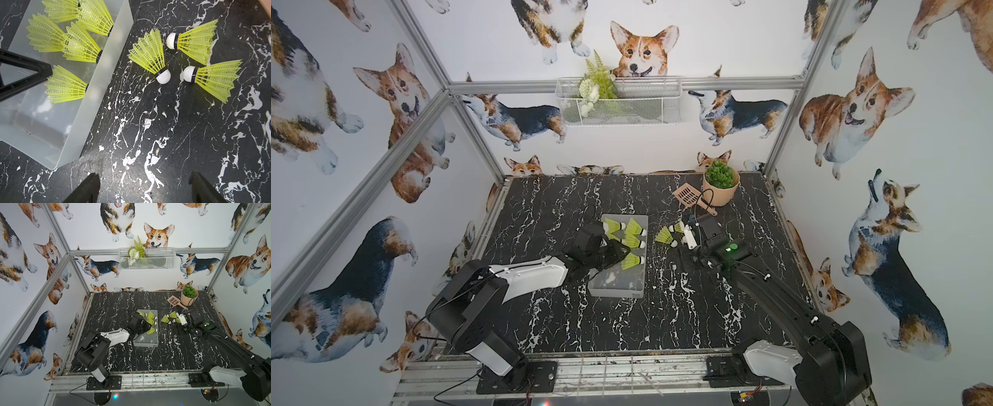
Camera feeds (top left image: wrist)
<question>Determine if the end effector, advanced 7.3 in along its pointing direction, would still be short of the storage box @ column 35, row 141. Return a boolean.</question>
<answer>false</answer>
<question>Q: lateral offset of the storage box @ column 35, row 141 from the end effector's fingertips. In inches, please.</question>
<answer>8.7 in to the left</answer>
